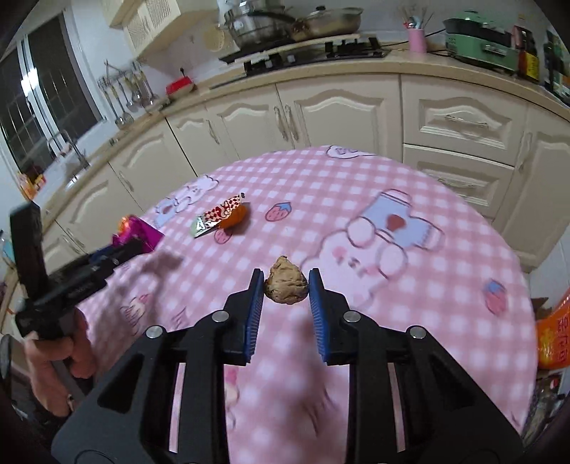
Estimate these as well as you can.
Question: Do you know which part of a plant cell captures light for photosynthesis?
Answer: The chloroplast

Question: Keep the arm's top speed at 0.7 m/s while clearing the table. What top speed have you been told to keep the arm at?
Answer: The arm's top speed should be 0.7 m/s.

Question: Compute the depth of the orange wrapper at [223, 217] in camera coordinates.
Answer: 24 cm

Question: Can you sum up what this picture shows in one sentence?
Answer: A black gripper reaches over a table with a pink checked cartoon cloth in a kitchen, with a small brown lumpy object between its fingertips.

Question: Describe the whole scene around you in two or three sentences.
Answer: I am in a kitchen with cream cabinets, a long countertop and a gas hob with pots on it. In front of me is a table covered by a pink and white checked cloth with cartoon prints, with a few small crumpled items above or on it. At the left, a person's hand holds another black gripper with a purplish-red crumpled item at its tips.

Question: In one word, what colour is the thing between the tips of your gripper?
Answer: Brown

